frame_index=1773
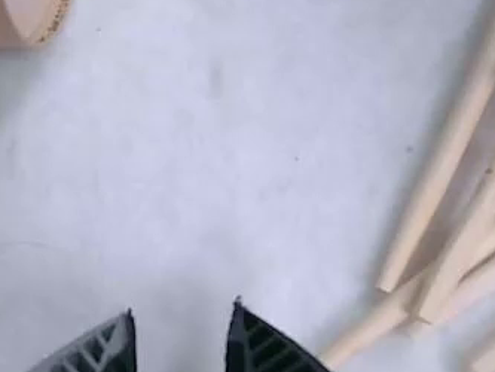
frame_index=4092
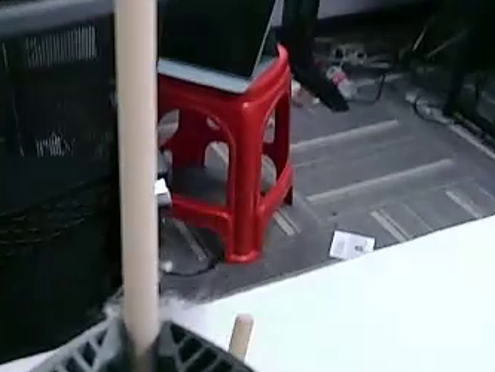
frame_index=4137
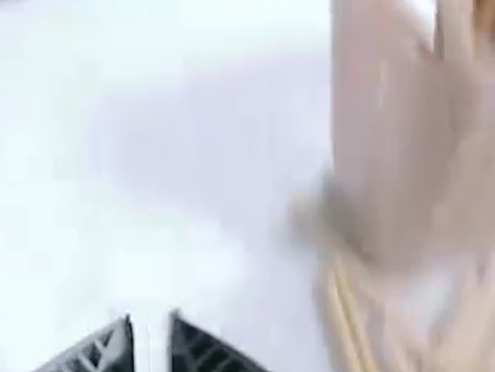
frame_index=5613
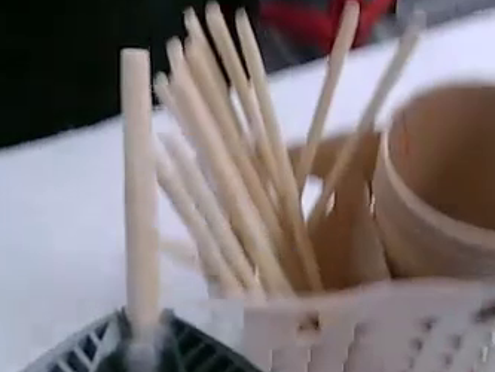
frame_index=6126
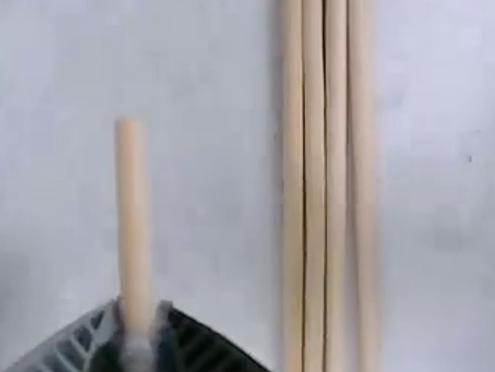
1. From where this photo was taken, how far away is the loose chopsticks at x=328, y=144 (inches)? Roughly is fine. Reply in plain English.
Around 7 inches.
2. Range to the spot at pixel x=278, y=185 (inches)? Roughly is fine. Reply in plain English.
Depth: 8 inches.
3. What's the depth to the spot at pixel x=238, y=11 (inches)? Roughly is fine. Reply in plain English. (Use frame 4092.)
It's about 54 inches away.
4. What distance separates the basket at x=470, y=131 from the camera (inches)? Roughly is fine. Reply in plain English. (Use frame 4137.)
9 inches.
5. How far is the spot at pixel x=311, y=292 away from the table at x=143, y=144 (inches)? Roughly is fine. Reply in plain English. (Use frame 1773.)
Estimated: 2 inches.
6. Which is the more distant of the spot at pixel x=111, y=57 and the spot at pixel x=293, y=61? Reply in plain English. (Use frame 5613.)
It's the spot at pixel x=293, y=61.
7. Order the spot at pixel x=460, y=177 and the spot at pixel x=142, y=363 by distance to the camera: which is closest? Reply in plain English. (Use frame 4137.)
The spot at pixel x=460, y=177 is closest.
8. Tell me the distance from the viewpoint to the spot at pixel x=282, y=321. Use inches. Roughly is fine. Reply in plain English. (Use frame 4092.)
Close to 19 inches.
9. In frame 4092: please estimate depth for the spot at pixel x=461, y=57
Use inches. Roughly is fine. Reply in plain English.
Somewhere near 84 inches.
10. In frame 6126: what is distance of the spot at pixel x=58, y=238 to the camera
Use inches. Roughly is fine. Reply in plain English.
Close to 8 inches.
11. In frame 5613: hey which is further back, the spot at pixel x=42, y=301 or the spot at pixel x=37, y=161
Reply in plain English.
The spot at pixel x=37, y=161 is further away.
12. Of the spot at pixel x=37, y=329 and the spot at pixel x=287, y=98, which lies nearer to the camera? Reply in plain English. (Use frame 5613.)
The spot at pixel x=37, y=329 is nearer.
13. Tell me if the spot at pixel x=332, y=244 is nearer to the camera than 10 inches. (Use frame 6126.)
yes
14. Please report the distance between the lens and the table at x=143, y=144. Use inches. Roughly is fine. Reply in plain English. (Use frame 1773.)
About 6 inches from the camera.
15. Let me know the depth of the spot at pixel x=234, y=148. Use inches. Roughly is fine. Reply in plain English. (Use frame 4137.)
Looks like 14 inches.
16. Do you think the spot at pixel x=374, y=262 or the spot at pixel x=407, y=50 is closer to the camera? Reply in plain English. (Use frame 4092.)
The spot at pixel x=374, y=262 is closer to the camera.
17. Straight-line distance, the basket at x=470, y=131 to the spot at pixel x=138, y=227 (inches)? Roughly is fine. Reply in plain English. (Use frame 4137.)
Close to 7 inches.
